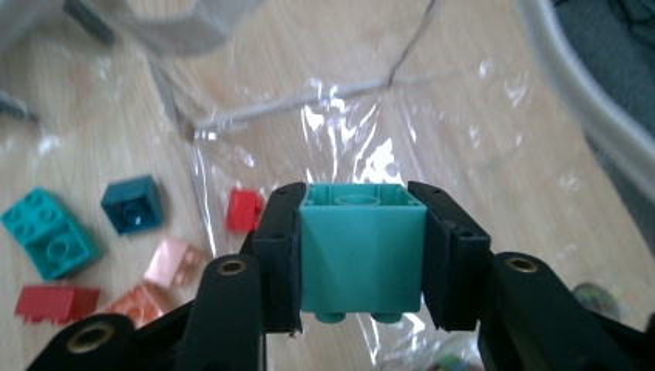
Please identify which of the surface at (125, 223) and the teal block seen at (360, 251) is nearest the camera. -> teal block seen at (360, 251)
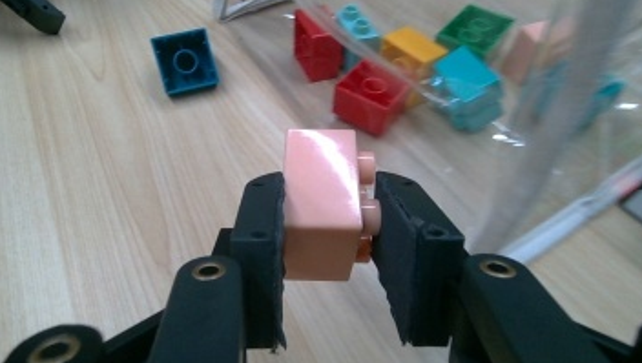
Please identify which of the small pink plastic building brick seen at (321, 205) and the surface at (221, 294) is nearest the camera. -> surface at (221, 294)
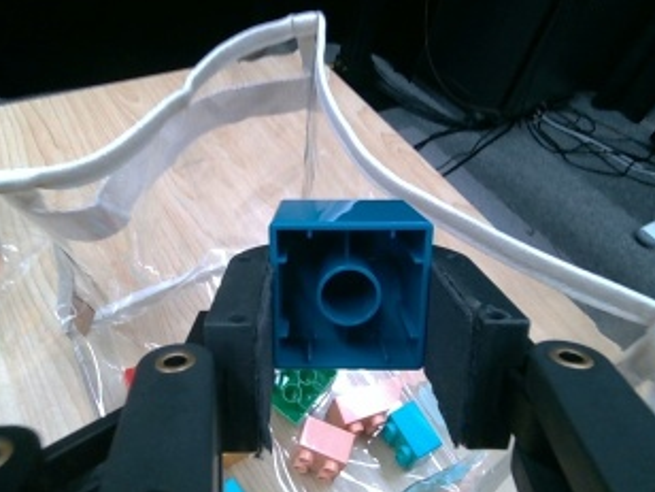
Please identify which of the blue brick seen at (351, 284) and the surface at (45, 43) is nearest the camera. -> blue brick seen at (351, 284)
